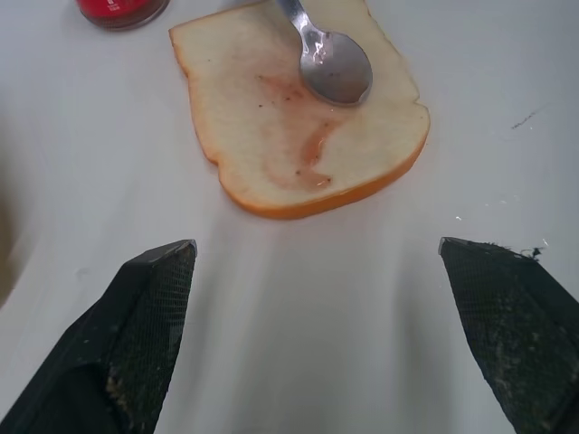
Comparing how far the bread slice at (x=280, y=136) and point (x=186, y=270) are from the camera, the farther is the bread slice at (x=280, y=136).
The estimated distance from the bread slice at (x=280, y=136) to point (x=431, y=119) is 6.9 cm.
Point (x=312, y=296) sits 13.7 cm from the camera.
